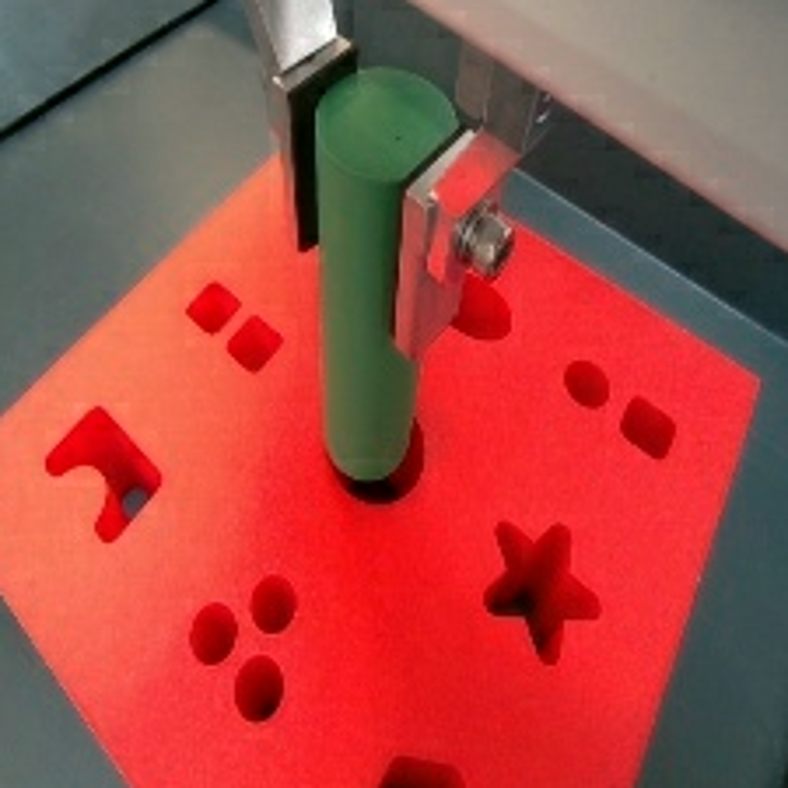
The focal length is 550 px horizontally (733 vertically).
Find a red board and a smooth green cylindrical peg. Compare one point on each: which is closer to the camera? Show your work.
Red board: pixel (260, 642), depth ≈ 17.3 cm
Smooth green cylindrical peg: pixel (376, 131), depth ≈ 12.4 cm
Depths: 12.4 < 17.3
Closer: smooth green cylindrical peg
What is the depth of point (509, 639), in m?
0.173
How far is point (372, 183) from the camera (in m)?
0.116
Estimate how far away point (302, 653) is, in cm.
17.1
